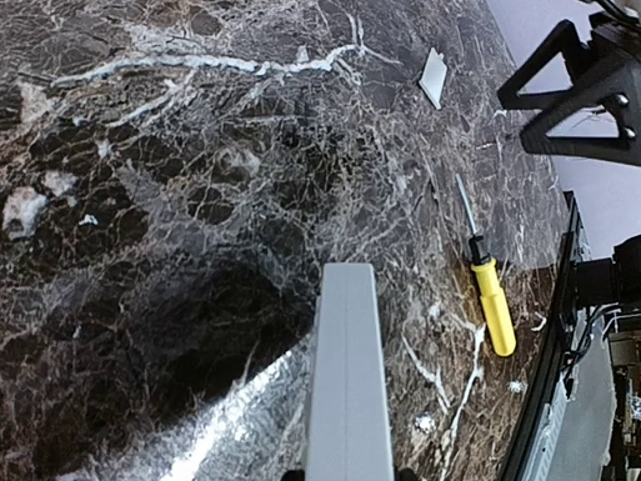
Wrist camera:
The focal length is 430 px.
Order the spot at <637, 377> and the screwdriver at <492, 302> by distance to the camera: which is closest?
The screwdriver at <492, 302> is closest.
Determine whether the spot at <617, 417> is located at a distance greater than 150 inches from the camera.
no
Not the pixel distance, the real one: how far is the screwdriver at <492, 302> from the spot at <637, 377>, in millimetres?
I get 4332 millimetres.
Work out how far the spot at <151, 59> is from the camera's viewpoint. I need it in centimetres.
Close to 14.8 centimetres.
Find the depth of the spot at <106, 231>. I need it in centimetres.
Estimated at 12.8 centimetres.
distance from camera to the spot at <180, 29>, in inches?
6.3 inches, roughly.
